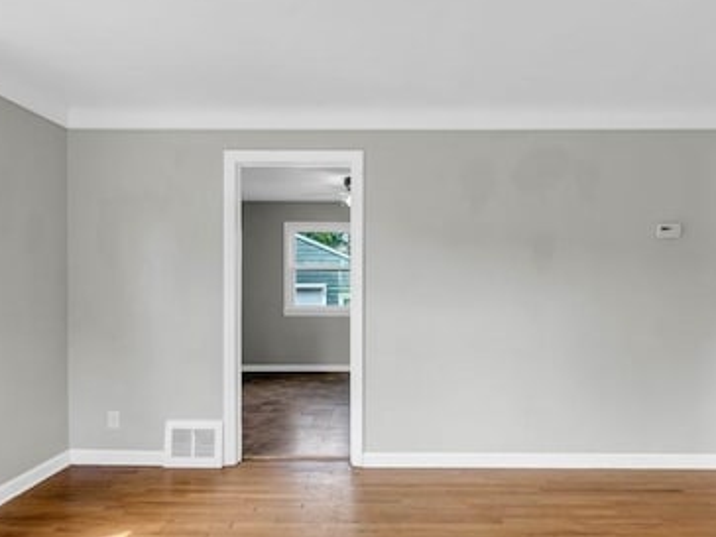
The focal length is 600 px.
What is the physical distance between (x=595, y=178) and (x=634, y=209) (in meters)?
0.34

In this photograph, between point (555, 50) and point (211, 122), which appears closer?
point (555, 50)

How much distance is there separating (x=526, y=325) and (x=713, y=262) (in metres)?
1.33

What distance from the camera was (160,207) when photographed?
4.14m

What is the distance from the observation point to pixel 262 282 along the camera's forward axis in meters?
8.67

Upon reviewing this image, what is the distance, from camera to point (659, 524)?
3011mm

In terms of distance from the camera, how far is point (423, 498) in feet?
11.2

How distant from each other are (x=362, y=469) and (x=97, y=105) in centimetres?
295

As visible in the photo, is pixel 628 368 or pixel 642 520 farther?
pixel 628 368

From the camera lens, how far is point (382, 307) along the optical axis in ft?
13.3

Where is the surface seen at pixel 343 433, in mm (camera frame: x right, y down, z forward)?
(-118, 1380, 4942)

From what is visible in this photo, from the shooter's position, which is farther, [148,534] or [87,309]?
[87,309]

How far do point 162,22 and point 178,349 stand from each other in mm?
2159

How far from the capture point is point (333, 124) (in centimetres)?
408

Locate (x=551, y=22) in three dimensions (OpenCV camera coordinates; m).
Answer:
(0.85, -1.07, 2.67)

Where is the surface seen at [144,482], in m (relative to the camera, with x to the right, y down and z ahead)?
(-1.32, 1.34, 3.72)

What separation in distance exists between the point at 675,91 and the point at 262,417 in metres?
4.22

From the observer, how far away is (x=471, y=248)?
4031 millimetres

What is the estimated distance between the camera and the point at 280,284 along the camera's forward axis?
8.68 m

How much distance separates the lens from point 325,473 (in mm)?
3900

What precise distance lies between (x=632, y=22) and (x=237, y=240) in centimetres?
268
